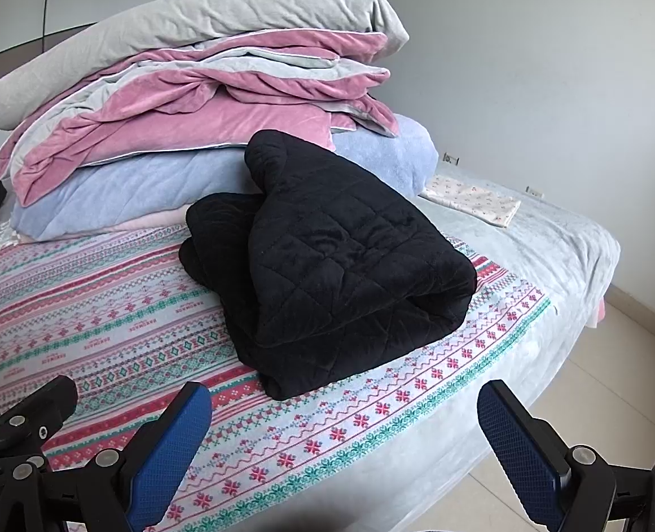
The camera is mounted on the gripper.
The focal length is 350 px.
1. What's the 3D distance the spot at (163, 176) to the spot at (95, 106)?
199 millimetres
2. Can you see a patterned bedspread?
yes
3. black quilted garment visible?
yes
4. depth of the small floral cloth
If it isn't there, say missing.
746 millimetres
